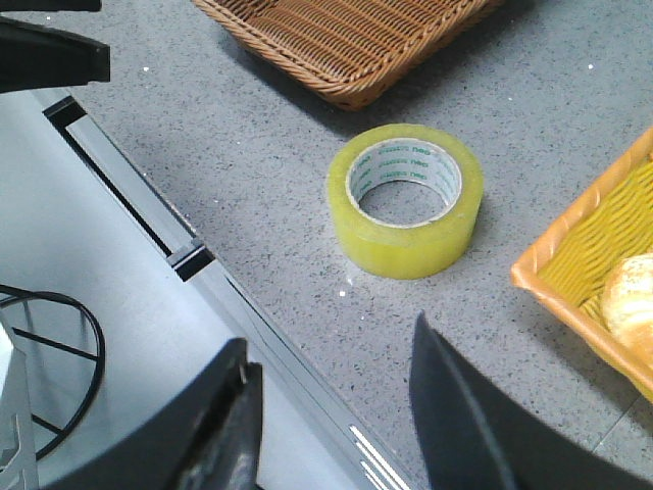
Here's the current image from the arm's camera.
How far is the tape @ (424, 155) beyond where the jaws currently end, along the gripper axis, in cm?
Answer: around 28.3 cm
side-to-side offset of the tape from fingertips
In cm, please.
Answer: right by 7.3 cm
